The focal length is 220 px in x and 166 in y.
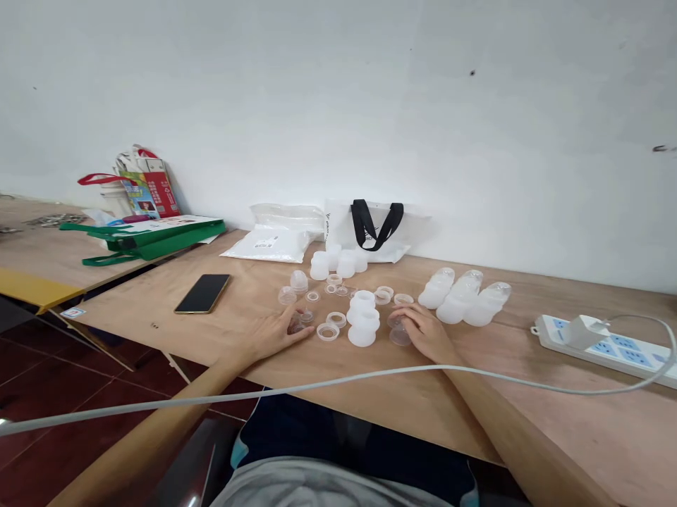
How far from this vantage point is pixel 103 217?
28.95 inches

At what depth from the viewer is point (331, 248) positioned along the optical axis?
0.63 meters

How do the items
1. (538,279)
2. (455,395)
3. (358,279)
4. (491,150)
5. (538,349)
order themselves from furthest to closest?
(491,150) → (538,279) → (358,279) → (538,349) → (455,395)

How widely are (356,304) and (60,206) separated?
5.667 feet

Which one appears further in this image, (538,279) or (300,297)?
(538,279)

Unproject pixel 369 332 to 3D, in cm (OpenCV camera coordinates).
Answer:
(5.4, 18.4, 40.2)

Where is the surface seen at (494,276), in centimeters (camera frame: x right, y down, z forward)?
(45.9, 9.2, 70.6)

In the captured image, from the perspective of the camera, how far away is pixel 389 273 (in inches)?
27.17

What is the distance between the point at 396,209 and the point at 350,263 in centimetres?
21.8

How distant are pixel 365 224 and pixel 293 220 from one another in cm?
33.6

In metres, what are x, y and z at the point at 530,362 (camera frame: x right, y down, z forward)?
(0.346, 0.262, 0.434)

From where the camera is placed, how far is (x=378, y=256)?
0.69 meters

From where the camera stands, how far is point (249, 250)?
692 mm

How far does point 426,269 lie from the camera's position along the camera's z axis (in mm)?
751

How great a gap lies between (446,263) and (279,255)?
1.889ft

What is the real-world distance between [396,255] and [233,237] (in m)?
0.61

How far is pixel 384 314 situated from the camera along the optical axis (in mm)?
541

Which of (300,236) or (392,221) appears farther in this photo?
(300,236)

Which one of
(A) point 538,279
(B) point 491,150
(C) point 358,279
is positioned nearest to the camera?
(C) point 358,279

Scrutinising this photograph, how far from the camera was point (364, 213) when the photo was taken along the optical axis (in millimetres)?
557

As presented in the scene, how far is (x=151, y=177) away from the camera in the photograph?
29.53 inches

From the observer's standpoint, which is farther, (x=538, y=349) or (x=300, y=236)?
(x=300, y=236)

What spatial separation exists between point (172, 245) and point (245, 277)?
309 millimetres
